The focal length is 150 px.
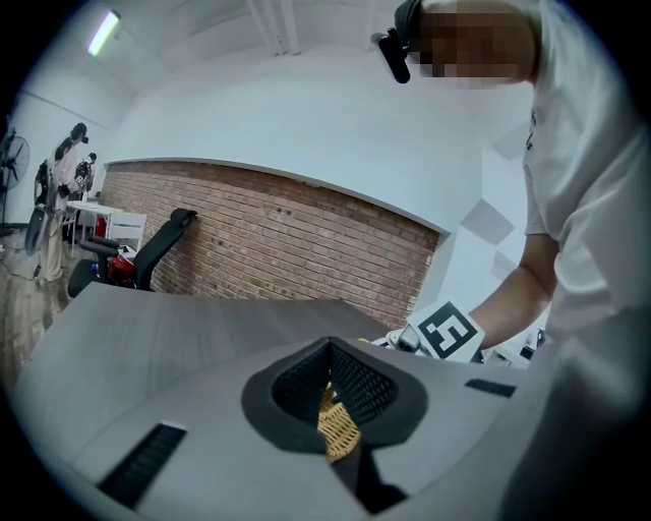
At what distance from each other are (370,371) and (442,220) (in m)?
1.086

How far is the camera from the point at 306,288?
1013 mm

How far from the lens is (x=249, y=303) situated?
0.553 metres

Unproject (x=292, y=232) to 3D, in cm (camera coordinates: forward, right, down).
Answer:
(98.7, -22.7, -19.4)

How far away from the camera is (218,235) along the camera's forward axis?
100.3 centimetres

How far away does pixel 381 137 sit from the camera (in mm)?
790

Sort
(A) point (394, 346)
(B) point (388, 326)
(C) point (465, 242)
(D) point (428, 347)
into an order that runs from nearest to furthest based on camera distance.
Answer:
(D) point (428, 347) < (A) point (394, 346) < (C) point (465, 242) < (B) point (388, 326)

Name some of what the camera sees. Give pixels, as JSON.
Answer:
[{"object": "office chair", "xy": [153, 249]}]

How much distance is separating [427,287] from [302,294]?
0.858m

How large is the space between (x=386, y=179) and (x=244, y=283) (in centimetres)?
116.3

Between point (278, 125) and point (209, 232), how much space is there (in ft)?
3.040

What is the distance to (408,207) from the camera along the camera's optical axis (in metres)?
0.823

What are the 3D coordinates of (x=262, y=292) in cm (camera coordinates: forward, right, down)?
(102.3, -45.1, 21.8)

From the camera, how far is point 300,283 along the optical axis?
3.318ft

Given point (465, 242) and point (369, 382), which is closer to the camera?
point (369, 382)

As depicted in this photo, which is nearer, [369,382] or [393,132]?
[369,382]

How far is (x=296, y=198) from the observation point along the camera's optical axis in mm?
969

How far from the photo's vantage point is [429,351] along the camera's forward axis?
141 mm
